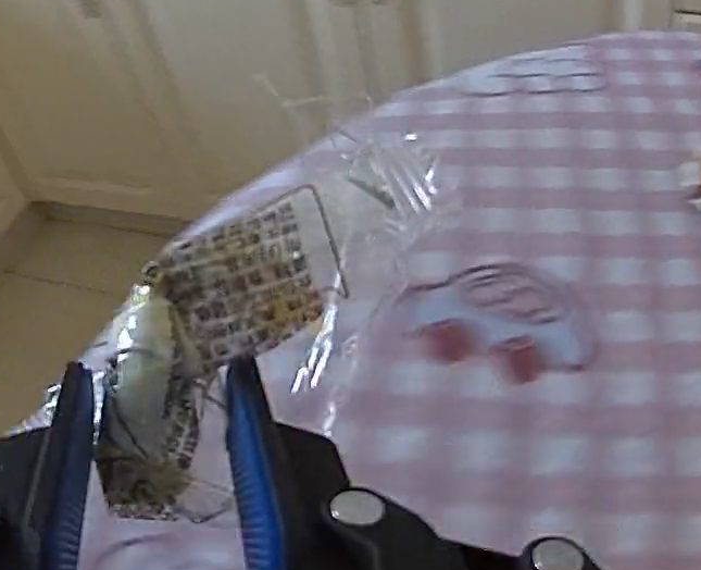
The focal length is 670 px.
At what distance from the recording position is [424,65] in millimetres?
862

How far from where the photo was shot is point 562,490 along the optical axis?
189 millimetres

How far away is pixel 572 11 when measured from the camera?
0.736 meters

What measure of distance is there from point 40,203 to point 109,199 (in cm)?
23.7

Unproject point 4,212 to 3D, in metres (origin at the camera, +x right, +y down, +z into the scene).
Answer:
(-0.742, -0.151, 1.303)

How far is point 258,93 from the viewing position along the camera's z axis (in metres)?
0.978

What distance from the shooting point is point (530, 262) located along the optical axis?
248 mm

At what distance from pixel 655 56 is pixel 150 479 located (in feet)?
1.074

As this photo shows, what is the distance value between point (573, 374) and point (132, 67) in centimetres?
97.1

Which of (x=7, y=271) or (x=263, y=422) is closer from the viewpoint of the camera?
(x=263, y=422)

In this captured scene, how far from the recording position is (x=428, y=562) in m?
0.078

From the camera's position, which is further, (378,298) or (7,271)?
(7,271)

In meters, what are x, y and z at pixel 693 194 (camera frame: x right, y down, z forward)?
(0.150, -0.033, 0.258)

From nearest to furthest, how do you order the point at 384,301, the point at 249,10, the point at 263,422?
the point at 263,422 → the point at 384,301 → the point at 249,10

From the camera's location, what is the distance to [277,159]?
107.4 centimetres

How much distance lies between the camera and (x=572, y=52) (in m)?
0.335

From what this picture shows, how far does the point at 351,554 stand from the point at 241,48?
3.051ft
